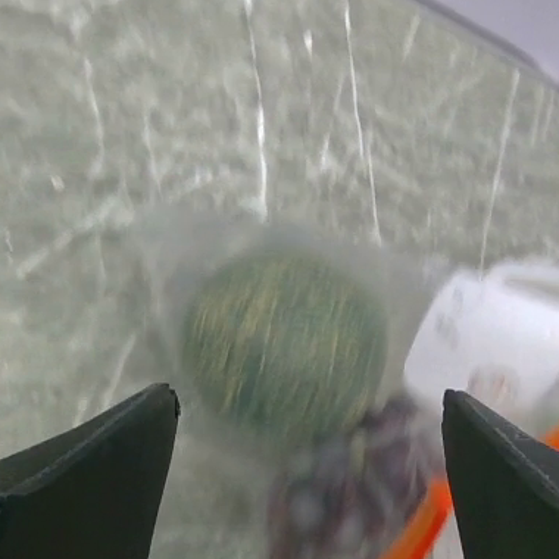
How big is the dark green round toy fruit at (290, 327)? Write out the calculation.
Physical size ≈ 14.3 cm
Opposite edges: (254, 427), (315, 260)
Apparent size = √((315 − 254)² + (427 − 260)²) = 178 px
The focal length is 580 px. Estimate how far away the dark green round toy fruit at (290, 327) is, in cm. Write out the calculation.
Distance = focal length × physical size ÷ apparent size = 580 × 14.3 ÷ 178 = 46.6 cm
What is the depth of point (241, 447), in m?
0.413
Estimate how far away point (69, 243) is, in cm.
36.9
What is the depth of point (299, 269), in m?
0.461
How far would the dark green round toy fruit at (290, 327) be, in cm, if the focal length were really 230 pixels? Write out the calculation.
Distance = focal length × physical size ÷ apparent size = 230 × 14.3 ÷ 178 = 18.5 cm
